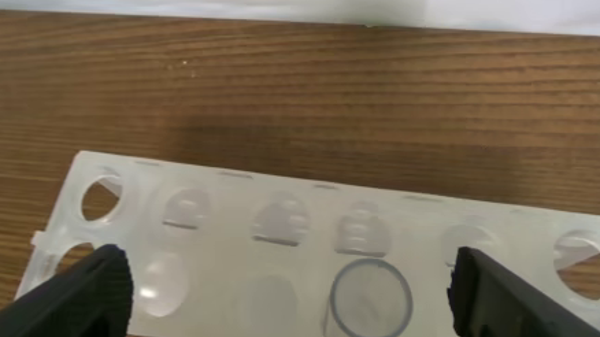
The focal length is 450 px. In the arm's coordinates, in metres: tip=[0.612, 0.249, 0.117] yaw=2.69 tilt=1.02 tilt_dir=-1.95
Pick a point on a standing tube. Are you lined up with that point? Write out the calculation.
Standing tube: at (369, 300)
Going straight down, the gripper lands at: (303, 304)
Offset right in the image ≈ 0.019 m
Offset up in the image ≈ 0.002 m
Image right, in the arm's axes = (cos(yaw), sin(yaw)) = (cos(2.69), sin(2.69)) = (-0.900, 0.436)
Image up, in the arm's axes = (-sin(yaw), cos(yaw)) = (-0.436, -0.900)
Move = offset right × image right + offset up × image up = 0.019 × (-0.900, 0.436) + 0.002 × (-0.436, -0.900) = (-0.018, 0.006) m
Target = tip + move = (0.612, 0.249) + (-0.018, 0.006) = (0.594, 0.255) m
Length of the move = √((-0.018)² + 0.006²) = 0.019 m
Lined up (within 0.02 m)? 0.019 < 0.02, so yes
